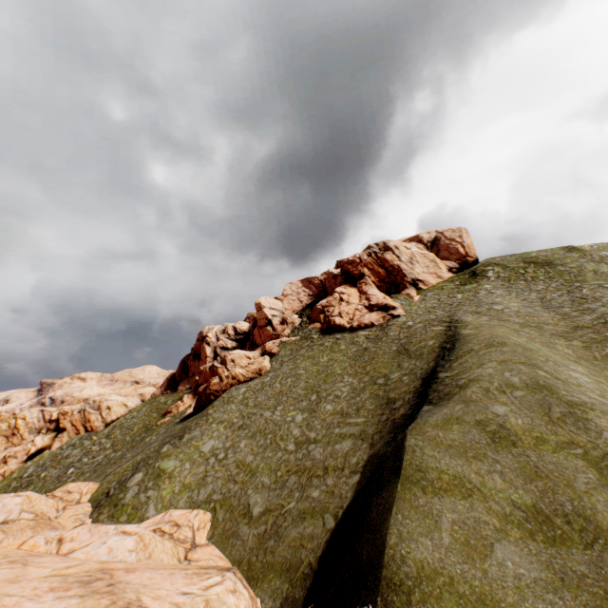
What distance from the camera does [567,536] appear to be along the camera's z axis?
9.06 m

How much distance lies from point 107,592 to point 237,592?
4.04 meters

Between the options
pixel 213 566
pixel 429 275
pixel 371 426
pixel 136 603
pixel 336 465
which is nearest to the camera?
pixel 136 603

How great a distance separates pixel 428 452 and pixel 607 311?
2933 cm

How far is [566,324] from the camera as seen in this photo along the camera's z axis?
2898cm

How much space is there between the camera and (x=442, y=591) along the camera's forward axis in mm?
8242

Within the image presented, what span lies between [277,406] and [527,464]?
23871mm

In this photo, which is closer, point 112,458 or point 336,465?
point 336,465

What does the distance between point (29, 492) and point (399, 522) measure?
30.9 meters

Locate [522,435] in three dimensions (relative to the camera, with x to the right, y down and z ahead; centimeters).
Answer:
(904, 543, 1255)

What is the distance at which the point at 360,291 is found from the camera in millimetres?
51594

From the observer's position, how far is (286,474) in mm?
22297

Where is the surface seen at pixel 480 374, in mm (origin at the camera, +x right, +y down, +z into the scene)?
(9972, 4005, 17203)

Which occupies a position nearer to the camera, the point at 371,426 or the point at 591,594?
the point at 591,594

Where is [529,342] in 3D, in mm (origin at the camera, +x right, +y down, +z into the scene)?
(16896, 2881, 22766)

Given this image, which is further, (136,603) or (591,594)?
(136,603)

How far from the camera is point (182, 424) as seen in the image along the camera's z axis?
36.8 metres

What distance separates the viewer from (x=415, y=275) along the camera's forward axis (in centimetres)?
5303

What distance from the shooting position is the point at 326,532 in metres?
15.4

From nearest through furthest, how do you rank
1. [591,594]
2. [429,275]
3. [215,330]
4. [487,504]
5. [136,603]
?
[591,594] < [136,603] < [487,504] < [429,275] < [215,330]

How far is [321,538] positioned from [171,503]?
14.1 m

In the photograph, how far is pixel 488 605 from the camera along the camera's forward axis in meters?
7.79

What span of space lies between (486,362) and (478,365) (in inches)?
20.6
